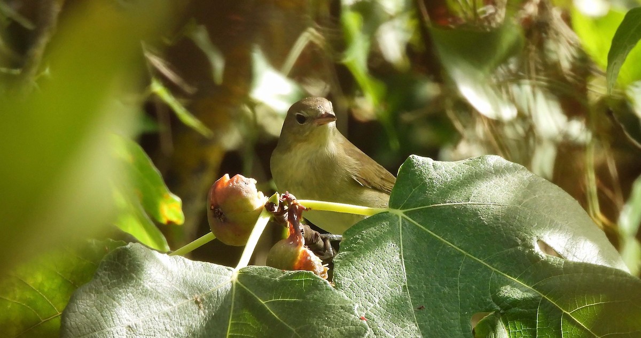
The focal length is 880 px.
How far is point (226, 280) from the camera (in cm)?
42.9
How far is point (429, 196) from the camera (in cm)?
47.4
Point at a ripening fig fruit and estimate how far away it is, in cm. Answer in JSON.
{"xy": [234, 208], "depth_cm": 45.4}
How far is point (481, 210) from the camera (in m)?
0.47
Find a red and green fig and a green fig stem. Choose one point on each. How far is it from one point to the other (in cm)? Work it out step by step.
Red and green fig: pixel (295, 250), depth ≈ 44.6 cm
Green fig stem: pixel (341, 207), depth ≈ 46.0 cm
Difference in the image plane ≈ 3.2 cm
Depth difference = 46.0 - 44.6 = 1.4 cm
Total distance = √(difference in the image plane² + depth difference²) = √(3.2² + 1.4²) = 3.5 cm
